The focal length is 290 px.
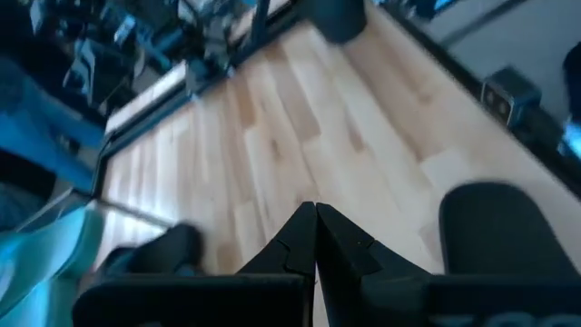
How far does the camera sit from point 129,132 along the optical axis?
29.44 inches

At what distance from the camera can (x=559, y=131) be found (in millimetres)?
282

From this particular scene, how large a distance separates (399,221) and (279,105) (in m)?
0.299

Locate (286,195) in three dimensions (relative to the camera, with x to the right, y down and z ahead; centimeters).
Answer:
(-0.9, 4.2, 42.7)

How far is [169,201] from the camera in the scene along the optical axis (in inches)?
21.87

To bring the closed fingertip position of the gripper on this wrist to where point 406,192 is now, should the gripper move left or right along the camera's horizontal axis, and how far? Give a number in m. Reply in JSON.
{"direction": "right", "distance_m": 0.122}

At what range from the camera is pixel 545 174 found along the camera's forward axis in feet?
0.924

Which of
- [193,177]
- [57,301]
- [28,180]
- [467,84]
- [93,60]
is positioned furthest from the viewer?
[28,180]

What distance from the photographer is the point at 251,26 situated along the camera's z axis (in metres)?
0.620

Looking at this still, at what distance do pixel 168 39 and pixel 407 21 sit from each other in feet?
1.461

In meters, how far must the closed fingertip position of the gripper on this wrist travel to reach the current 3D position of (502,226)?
0.232

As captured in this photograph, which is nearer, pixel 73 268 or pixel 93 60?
pixel 73 268

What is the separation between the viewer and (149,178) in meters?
0.628

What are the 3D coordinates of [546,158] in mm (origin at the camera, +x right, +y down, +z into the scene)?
(251, -8, 287)

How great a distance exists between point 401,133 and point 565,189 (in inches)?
6.67

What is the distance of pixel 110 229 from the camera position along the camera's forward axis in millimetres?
611

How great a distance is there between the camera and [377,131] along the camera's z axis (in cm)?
40.1

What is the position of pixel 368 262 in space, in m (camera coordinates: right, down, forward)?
(0.016, 0.021, 0.063)

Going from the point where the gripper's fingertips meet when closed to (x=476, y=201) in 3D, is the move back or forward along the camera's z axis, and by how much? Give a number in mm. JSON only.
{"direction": "forward", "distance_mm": 167}

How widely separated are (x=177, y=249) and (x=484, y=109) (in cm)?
45.9

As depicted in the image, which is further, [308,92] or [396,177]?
[308,92]

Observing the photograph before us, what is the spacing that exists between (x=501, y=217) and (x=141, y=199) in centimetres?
60.9

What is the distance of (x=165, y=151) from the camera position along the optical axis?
2.123 feet

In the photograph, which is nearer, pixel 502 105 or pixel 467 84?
pixel 502 105

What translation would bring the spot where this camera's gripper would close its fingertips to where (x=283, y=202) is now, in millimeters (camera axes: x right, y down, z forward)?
(-23, 32, 314)

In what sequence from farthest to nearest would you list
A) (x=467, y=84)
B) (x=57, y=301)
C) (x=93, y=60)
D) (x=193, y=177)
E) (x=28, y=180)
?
(x=28, y=180)
(x=193, y=177)
(x=93, y=60)
(x=467, y=84)
(x=57, y=301)

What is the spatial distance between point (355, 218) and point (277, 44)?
17.11 inches
